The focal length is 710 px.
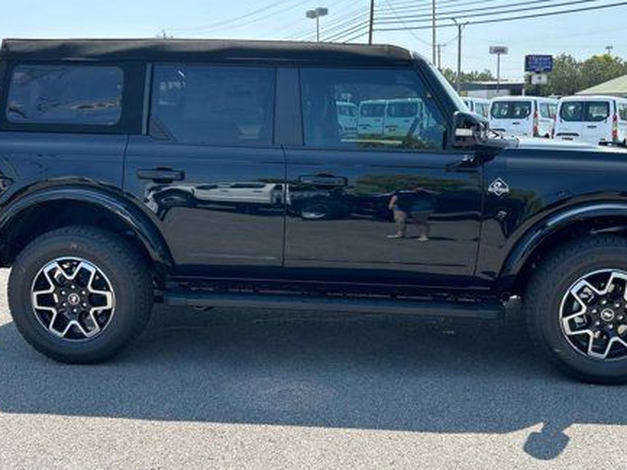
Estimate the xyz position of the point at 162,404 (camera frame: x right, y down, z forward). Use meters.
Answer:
(-0.82, 0.92, 3.94)

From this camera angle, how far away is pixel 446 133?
4.11 metres

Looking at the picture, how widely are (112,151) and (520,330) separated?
3.12m

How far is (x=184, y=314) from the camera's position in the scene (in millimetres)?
5562

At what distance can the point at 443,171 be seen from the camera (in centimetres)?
408

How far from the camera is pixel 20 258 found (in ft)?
14.6

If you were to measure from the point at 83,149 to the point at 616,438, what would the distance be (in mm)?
3396

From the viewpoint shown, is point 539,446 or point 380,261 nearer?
point 539,446

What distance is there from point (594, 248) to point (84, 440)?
292 cm

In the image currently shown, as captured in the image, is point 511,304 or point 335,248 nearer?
point 335,248

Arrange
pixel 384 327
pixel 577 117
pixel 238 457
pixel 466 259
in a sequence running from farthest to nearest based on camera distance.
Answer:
pixel 577 117 > pixel 384 327 > pixel 466 259 > pixel 238 457

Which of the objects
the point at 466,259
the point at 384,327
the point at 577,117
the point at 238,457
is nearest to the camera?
the point at 238,457

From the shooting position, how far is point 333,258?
4252mm

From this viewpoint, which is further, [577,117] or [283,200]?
[577,117]

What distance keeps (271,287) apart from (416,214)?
1.03 m

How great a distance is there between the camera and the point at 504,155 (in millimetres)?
4099

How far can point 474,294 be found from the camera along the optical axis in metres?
4.27

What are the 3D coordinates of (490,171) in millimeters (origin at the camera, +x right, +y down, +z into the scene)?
(1030, -371, 4060)

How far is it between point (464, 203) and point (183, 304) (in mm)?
1816

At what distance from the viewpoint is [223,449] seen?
3420mm

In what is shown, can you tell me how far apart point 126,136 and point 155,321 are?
162cm

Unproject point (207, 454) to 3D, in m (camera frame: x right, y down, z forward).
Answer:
(-0.49, 1.03, 3.37)

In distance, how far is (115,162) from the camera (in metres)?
4.32
